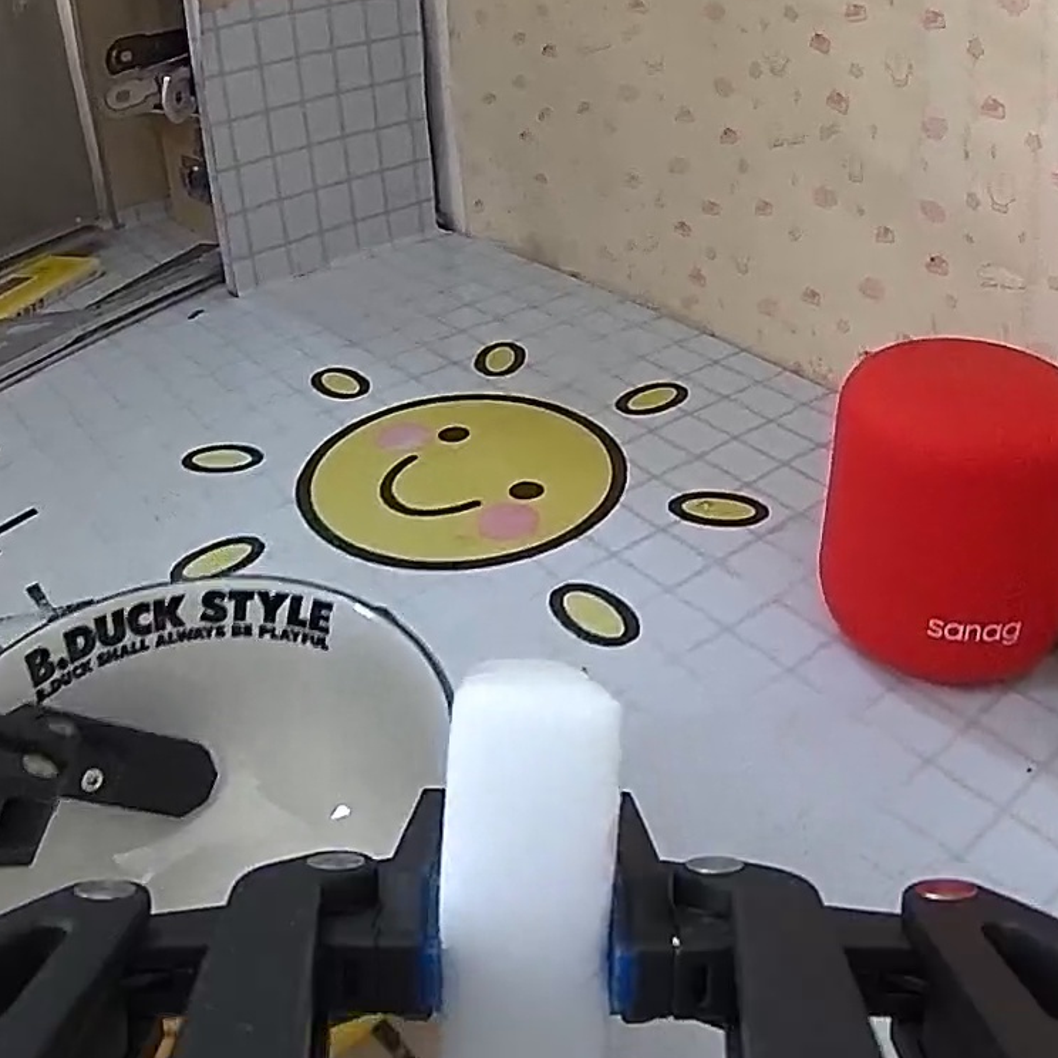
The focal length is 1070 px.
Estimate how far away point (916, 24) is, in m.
0.322
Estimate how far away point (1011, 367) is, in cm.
27.5
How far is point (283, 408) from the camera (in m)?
0.441
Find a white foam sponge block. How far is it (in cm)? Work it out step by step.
Pixel: (532, 787)
Edges: (439, 879), (611, 886)
Apparent size = sqrt((611 - 439)^2 + (886 - 879)^2) = 172 px
Actual size: about 1.7 cm
Distance = focal length * actual size / apparent size = 1070 * 1.7 / 172 = 10.6 cm
